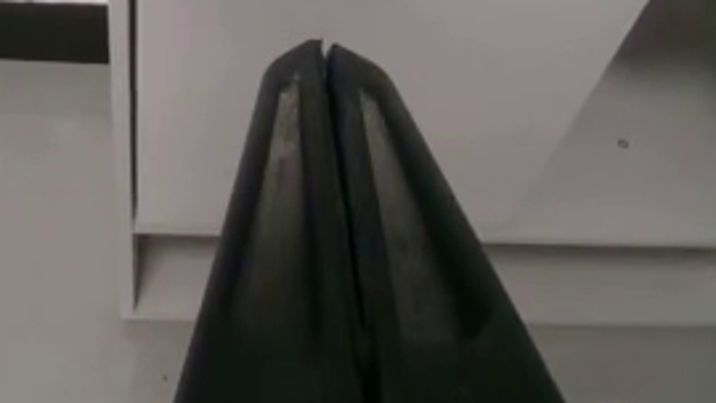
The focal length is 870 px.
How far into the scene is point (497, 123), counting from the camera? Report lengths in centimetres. 51.8 centimetres
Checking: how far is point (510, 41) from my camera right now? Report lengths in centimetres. 45.9 centimetres
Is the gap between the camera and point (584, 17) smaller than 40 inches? Yes
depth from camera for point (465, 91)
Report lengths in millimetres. 489 millimetres
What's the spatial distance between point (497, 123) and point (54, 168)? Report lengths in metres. 0.403 metres
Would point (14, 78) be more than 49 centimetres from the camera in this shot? Yes
